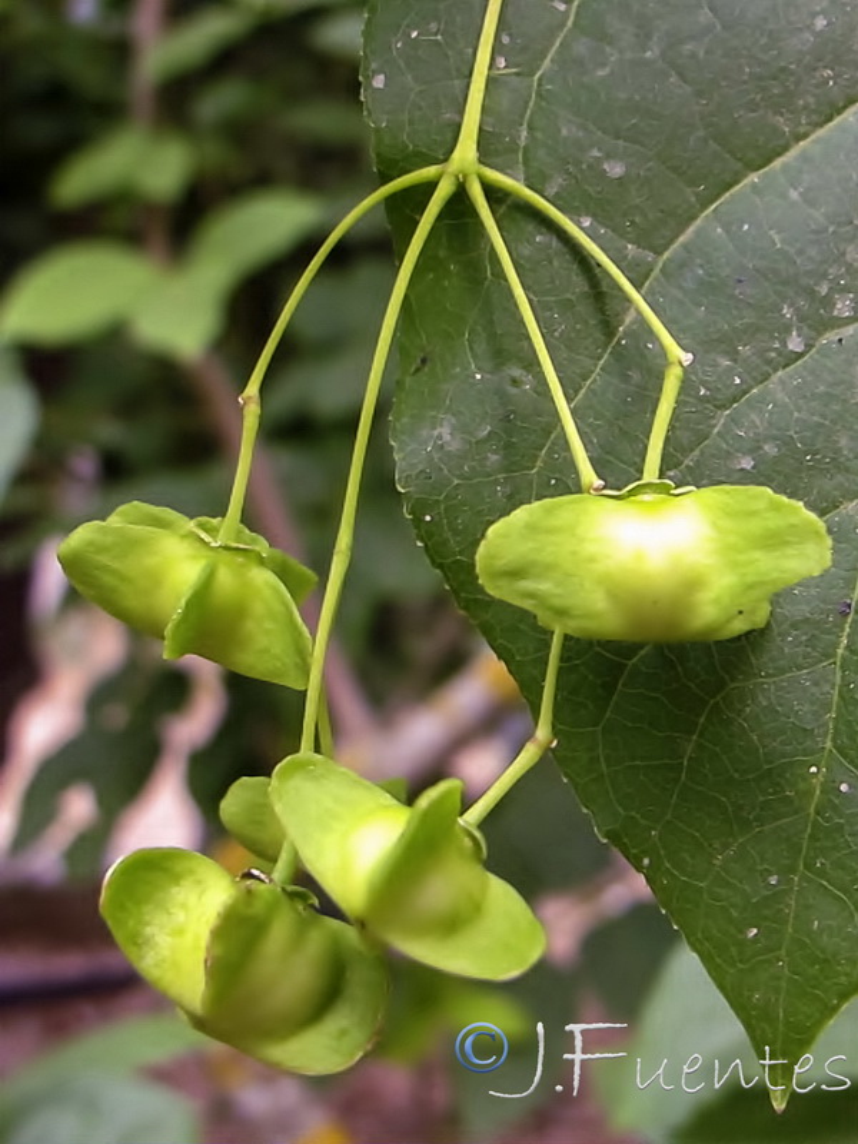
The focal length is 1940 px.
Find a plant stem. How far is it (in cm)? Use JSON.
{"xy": [361, 454], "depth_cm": 12.6}
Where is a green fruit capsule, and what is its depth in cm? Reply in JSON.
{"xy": [654, 561], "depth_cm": 11.0}
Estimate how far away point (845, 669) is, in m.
0.119
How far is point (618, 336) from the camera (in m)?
0.126
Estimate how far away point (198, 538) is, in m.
0.124
